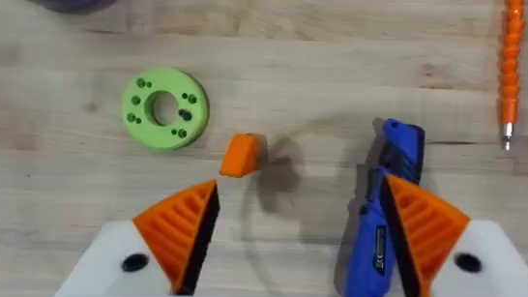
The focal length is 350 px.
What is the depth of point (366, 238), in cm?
36.1
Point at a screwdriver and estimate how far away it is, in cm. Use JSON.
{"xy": [399, 163], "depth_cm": 35.8}
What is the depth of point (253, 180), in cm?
39.9
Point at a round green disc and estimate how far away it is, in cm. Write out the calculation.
Location: (159, 80)
Opposite edges: (122, 108), (207, 108)
Apparent size = 207 − 122 = 85 px
Actual size ≈ 9.0 cm
Depth = focal length × actual size ÷ apparent size = 350 × 9.0 ÷ 85 = 37.1 cm
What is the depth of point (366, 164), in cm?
39.5
